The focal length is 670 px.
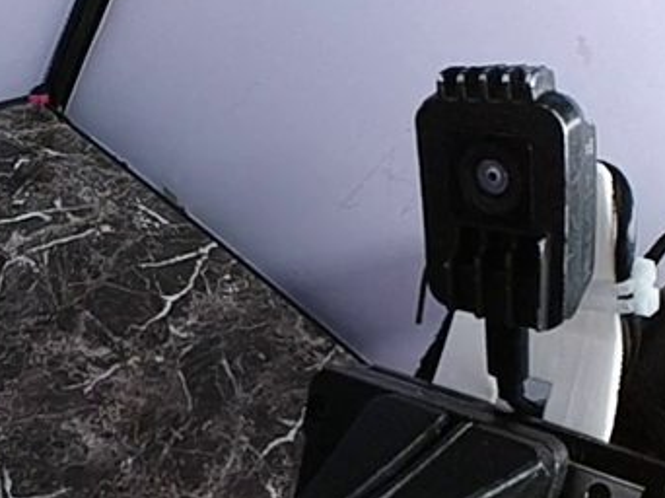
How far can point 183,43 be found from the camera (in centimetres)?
76.3

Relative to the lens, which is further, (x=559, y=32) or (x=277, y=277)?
(x=277, y=277)

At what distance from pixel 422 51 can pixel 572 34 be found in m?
0.15

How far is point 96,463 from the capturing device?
43.7 centimetres

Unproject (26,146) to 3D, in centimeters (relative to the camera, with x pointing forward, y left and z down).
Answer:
(67.2, 33.0, -11.8)

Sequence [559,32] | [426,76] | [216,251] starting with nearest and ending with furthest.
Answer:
[559,32] < [426,76] < [216,251]

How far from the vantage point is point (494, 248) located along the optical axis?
13.9 centimetres

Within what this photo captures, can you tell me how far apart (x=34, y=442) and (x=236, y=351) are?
0.23 m

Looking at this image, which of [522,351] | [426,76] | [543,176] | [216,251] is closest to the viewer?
[543,176]

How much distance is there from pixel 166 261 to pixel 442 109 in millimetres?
557

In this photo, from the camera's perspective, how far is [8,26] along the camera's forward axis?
0.67m

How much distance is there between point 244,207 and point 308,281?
0.385 ft

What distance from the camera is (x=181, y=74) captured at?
0.78m

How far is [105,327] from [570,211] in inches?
19.05

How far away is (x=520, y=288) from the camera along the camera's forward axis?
0.14 meters

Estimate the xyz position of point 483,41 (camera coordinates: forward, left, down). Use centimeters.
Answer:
(63.9, -15.4, -20.6)

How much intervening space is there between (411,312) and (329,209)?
0.486 feet

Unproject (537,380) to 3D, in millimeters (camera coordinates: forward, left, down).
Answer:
(157, -51, 31)

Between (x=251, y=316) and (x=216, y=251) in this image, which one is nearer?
(x=251, y=316)

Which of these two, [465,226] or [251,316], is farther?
[251,316]

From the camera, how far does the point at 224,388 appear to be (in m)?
0.57

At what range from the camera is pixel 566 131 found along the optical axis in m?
0.12

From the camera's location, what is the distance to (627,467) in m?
0.14
